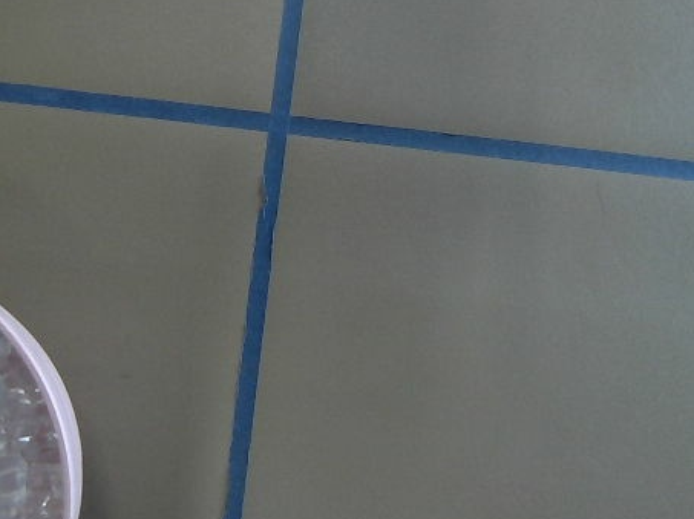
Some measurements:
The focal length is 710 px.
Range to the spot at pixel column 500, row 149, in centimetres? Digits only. 37.6
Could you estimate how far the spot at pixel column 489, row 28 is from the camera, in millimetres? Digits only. 379
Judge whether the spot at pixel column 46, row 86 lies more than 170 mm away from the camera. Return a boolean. True
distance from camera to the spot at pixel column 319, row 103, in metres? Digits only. 0.371
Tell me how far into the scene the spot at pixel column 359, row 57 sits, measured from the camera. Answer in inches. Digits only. 14.7
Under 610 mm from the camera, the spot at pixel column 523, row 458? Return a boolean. True
